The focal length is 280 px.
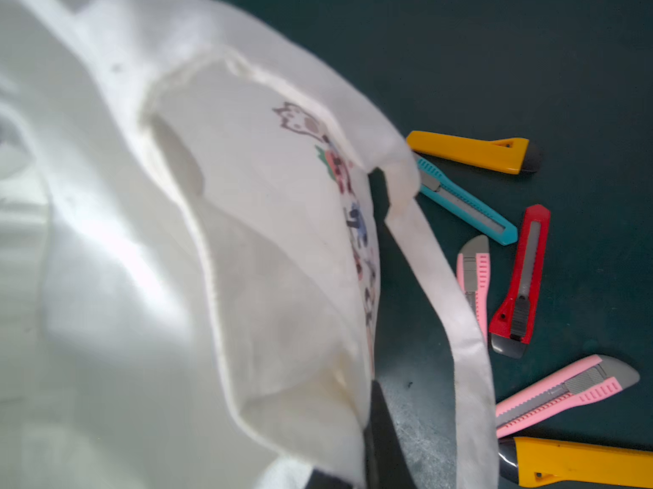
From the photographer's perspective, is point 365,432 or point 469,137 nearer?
point 365,432

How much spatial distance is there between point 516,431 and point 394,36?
0.488 metres

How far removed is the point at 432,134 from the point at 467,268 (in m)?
0.163

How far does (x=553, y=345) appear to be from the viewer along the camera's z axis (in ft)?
0.909

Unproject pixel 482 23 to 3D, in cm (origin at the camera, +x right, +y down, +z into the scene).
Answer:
(20.7, -27.5, 35.7)

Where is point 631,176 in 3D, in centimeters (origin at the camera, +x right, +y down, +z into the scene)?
(31.9, -6.7, 27.1)

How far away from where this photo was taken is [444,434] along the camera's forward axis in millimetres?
305

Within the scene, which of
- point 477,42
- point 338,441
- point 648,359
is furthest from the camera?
point 477,42

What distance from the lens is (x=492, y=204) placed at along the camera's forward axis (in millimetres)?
318

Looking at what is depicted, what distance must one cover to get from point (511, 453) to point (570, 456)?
5.1cm

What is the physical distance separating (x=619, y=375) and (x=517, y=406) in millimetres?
94

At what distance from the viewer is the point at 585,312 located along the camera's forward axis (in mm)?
270

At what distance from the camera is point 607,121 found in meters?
0.286

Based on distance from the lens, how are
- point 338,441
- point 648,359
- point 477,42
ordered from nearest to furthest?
point 338,441
point 648,359
point 477,42

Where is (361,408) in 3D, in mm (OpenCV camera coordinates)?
(10, 45, 83)

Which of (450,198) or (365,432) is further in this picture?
(450,198)

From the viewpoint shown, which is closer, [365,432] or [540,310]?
[365,432]

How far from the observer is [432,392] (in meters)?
0.316

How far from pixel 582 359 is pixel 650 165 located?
20.0 cm

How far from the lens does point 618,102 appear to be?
0.284 m

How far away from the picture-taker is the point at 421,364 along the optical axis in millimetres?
324

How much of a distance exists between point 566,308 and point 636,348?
0.207 feet

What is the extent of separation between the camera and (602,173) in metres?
0.281
